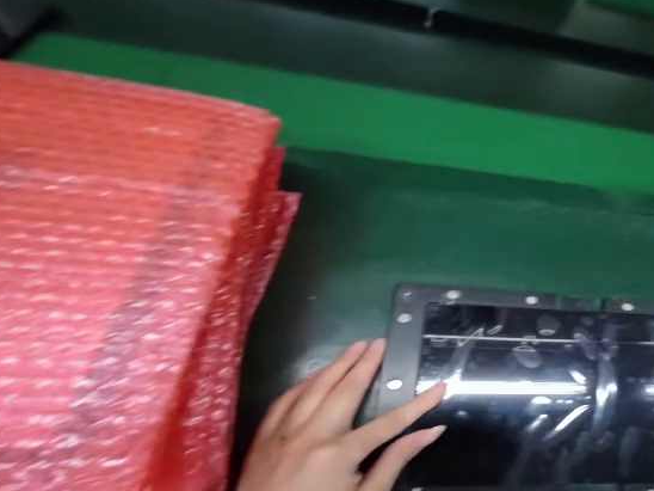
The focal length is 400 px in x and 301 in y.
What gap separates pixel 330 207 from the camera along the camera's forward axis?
37.2 centimetres

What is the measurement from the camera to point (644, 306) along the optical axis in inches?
9.97

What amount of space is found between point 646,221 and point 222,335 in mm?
352

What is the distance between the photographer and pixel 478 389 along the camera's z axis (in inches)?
9.13

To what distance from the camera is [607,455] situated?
0.594 ft

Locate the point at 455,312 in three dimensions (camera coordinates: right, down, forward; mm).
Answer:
(83, 60, 270)

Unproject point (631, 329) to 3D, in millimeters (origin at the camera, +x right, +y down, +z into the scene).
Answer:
(209, 74, 227)

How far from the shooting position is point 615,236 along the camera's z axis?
0.29m

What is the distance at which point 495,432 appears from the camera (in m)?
0.21

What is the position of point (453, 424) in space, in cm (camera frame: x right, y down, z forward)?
(6.8, 14.4, 22.0)

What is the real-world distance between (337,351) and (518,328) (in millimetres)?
132

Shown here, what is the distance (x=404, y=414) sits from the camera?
219 mm

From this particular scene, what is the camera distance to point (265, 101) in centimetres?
47.2

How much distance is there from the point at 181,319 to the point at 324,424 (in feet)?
0.32

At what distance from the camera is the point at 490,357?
0.797ft
